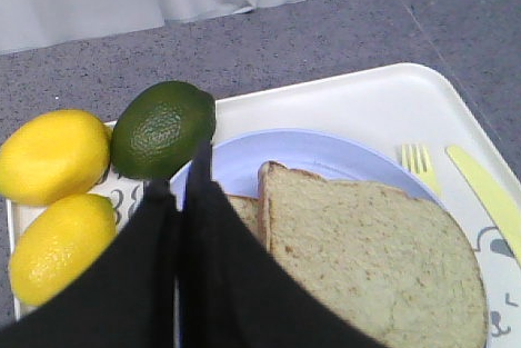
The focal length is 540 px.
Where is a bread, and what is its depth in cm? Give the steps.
Pixel: (380, 254)
Edges: (259, 183), (487, 320)
Size in pixels = √((487 − 259)² + (320 − 183)²) = 266 px
Real size ≈ 15.6 cm
Distance = focal length × real size ÷ size in pixels = 540 × 15.6 ÷ 266 = 31.7 cm
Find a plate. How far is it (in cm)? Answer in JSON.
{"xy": [336, 158], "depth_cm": 43.3}
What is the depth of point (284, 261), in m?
0.319
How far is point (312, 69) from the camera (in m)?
0.503
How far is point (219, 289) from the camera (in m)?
0.078
